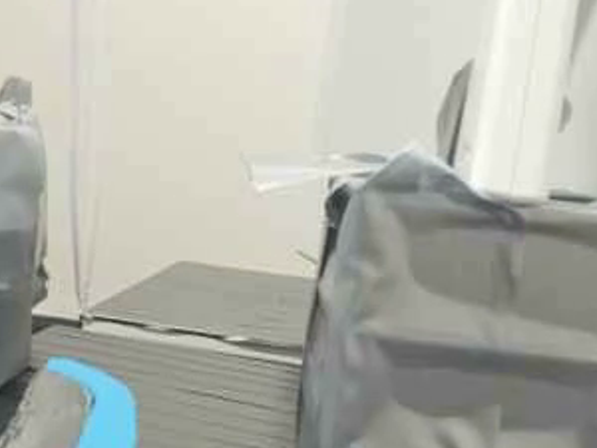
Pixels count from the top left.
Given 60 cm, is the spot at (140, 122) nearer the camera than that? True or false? False
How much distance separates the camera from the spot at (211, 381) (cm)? It's roughly 38.4 cm from the lens.
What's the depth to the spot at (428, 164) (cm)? 23.6 cm.
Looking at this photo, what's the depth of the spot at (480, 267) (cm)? About 24.2 cm from the camera.
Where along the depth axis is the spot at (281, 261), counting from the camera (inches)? 35.8 in, roughly.
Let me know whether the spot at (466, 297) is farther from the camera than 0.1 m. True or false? True
